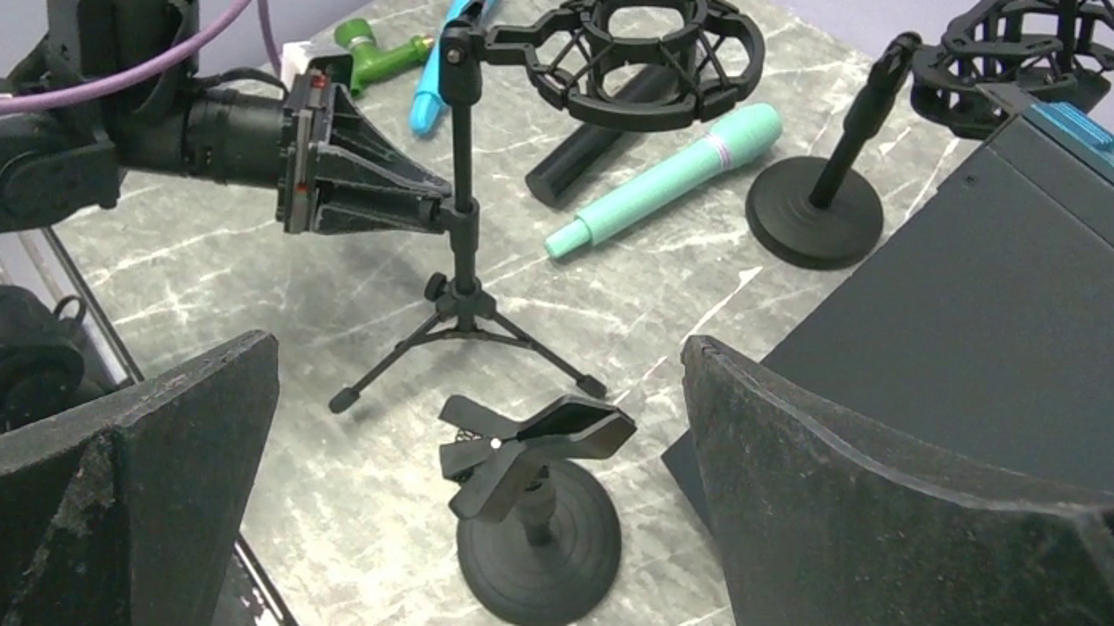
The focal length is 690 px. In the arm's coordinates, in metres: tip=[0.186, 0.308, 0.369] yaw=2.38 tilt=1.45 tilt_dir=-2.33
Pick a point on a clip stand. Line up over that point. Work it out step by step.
Clip stand: pixel (522, 469)
Spot straight below the gripper: (543, 586)
Offset right in the picture ≈ 0.000 m
Offset up in the picture ≈ 0.016 m
Picture right, in the arm's axes = (cos(yaw), sin(yaw)) = (cos(2.38), sin(2.38)) = (-0.724, 0.690)
Picture up, in the arm's axes = (-sin(yaw), cos(yaw)) = (-0.690, -0.724)
Move = offset right × picture right + offset up × picture up = 0.000 × (-0.724, 0.690) + 0.016 × (-0.690, -0.724) = (-0.011, -0.012) m
New position = tip + move = (0.186, 0.308) + (-0.011, -0.012) = (0.175, 0.296) m
Distance to move = √((-0.011)² + (-0.012)²) = 0.016 m
Lined up already (within 0.02 m)? 0.016 < 0.02, so yes
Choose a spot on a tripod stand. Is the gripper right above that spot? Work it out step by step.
Tripod stand: pixel (464, 304)
Spot straight below the gripper: (543, 586)
Offset right in the picture ≈ -0.047 m
Offset up in the picture ≈ 0.174 m
Picture right, in the arm's axes = (cos(yaw), sin(yaw)) = (cos(2.38), sin(2.38)) = (-0.724, 0.690)
Picture up, in the arm's axes = (-sin(yaw), cos(yaw)) = (-0.690, -0.724)
Move = offset right × picture right + offset up × picture up = -0.047 × (-0.724, 0.690) + 0.174 × (-0.690, -0.724) = (-0.086, -0.158) m
New position = tip + move = (0.186, 0.308) + (-0.086, -0.158) = (0.100, 0.150) m
Distance to move = √((-0.086)² + (-0.158)²) = 0.180 m
Lined up (within 0.02 m)? 0.180 ≥ 0.02, so no
